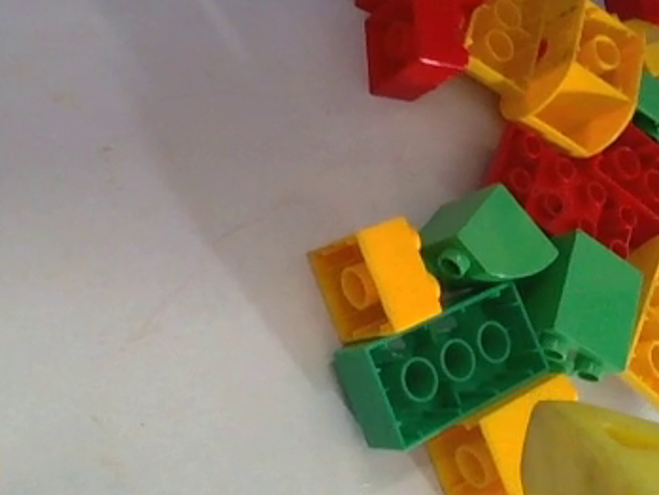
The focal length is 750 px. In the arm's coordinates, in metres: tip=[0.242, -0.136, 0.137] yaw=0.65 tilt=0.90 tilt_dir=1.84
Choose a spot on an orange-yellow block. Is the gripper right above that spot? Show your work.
Orange-yellow block: pixel (380, 290)
Spot straight below the gripper: (67, 448)
Gap right in the image ≈ 0.081 m
Gap up in the image ≈ 0.042 m
Image right, in the arm's axes = (cos(yaw), sin(yaw)) = (cos(0.65), sin(0.65)) = (0.796, 0.605)
Image up, in the arm's axes = (-sin(yaw), cos(yaw)) = (-0.605, 0.796)
Move = gap right × image right + gap up × image up = 0.081 × (0.796, 0.605) + 0.042 × (-0.605, 0.796) = (0.039, 0.082) m
Goal = tip + move = (0.242, -0.136) + (0.039, 0.082) = (0.281, -0.054) m
Length of the move = √(0.039² + 0.082²) = 0.091 m
Lined up (within 0.02 m)? 0.091 ≥ 0.02, so no
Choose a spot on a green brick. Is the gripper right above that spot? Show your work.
Green brick: pixel (425, 378)
Spot straight below the gripper: (67, 448)
Gap right in the image ≈ 0.103 m
Gap up in the image ≈ 0.018 m
Image right, in the arm's axes = (cos(yaw), sin(yaw)) = (cos(0.65), sin(0.65)) = (0.796, 0.605)
Image up, in the arm's axes = (-sin(yaw), cos(yaw)) = (-0.605, 0.796)
Move = gap right × image right + gap up × image up = 0.103 × (0.796, 0.605) + 0.018 × (-0.605, 0.796) = (0.071, 0.077) m
Goal = tip + move = (0.242, -0.136) + (0.071, 0.077) = (0.313, -0.059) m
Length of the move = √(0.071² + 0.077²) = 0.105 m
Lined up (within 0.02 m)? 0.105 ≥ 0.02, so no
